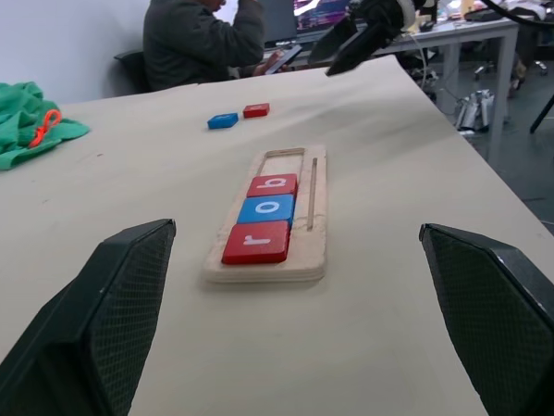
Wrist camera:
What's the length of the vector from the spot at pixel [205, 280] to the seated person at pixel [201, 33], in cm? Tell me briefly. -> I'd say 93.8 centimetres.
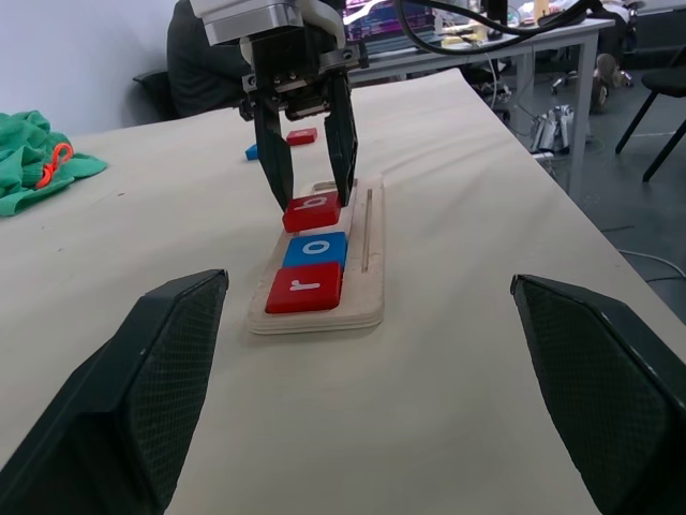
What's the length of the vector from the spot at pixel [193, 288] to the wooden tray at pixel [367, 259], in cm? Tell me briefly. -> I'd say 13.5 centimetres.
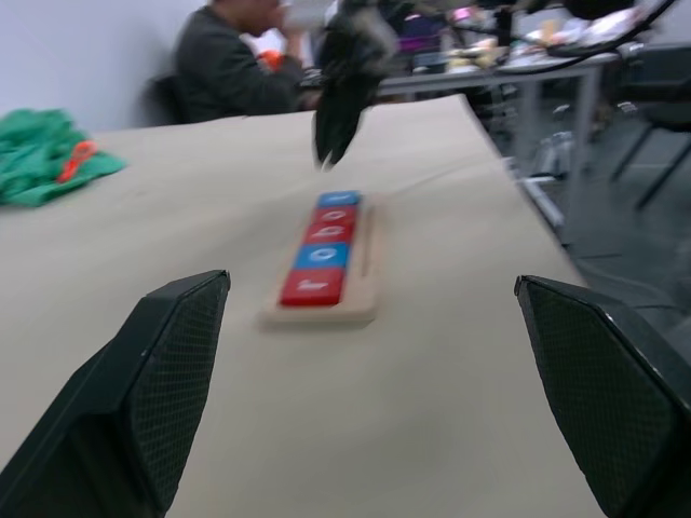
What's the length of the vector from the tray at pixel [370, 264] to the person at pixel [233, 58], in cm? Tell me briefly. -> I'd say 90.8 centimetres.
